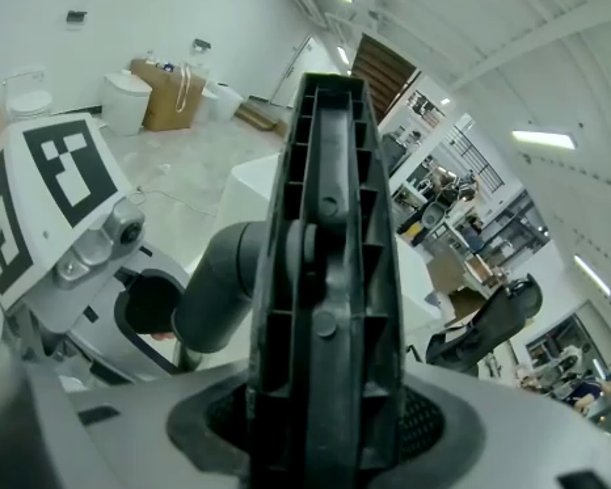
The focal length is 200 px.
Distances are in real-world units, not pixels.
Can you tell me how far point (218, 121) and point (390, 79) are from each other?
3535mm

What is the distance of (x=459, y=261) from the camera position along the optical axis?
170.8 centimetres

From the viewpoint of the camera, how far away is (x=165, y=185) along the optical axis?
139.2cm

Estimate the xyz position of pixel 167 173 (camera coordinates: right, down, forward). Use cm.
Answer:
(-116.6, -60.1, 147.9)

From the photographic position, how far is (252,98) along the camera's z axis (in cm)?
393.5

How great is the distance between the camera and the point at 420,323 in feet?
3.388

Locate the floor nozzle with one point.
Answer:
[321,219]

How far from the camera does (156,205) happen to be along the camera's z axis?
1225mm

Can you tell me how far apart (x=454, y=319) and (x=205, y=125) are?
4.285m

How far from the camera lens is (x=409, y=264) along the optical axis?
1313mm

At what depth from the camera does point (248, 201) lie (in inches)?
36.69

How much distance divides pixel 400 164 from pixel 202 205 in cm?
374.9

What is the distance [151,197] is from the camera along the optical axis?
124.5 cm

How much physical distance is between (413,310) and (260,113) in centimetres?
415.3

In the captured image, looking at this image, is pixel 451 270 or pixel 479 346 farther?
pixel 451 270

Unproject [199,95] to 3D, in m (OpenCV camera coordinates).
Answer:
(-1.264, -1.752, 1.929)

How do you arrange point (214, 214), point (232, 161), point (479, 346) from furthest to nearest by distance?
point (232, 161) > point (214, 214) > point (479, 346)

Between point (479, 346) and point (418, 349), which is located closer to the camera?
point (479, 346)
